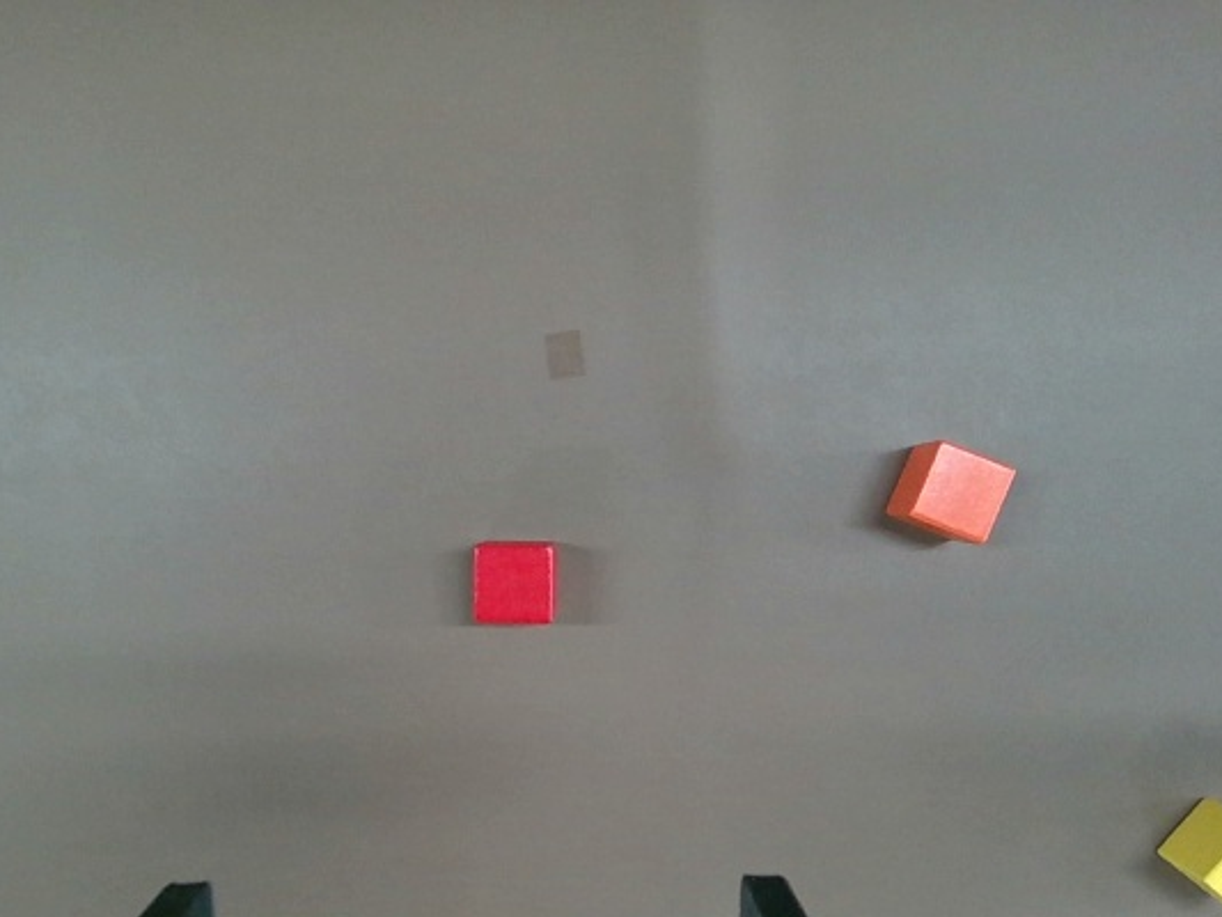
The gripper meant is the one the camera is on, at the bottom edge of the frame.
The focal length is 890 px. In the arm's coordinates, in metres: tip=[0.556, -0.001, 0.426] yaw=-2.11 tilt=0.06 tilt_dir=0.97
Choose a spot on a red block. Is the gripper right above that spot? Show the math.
Red block: at (514, 574)
Where the gripper would land: (566, 598)
Error right in the picture ≈ -0.031 m
Error up in the picture ≈ 0.020 m
Picture right, in the arm's axes = (cos(yaw), sin(yaw)) = (cos(-2.11), sin(-2.11)) = (-0.513, -0.858)
Picture up, in the arm's axes = (-sin(yaw), cos(yaw)) = (0.858, -0.513)
Move = error right * picture right + error up * picture up = -0.031 * (-0.513, -0.858) + 0.020 * (0.858, -0.513) = (0.033, 0.016) m
Target = tip + move = (0.556, -0.001) + (0.033, 0.016) = (0.589, 0.015) m
Distance to move = sqrt(0.033^2 + 0.016^2) = 0.037 m
Lined up (within 0.02 m)? 0.037 >= 0.02, so no
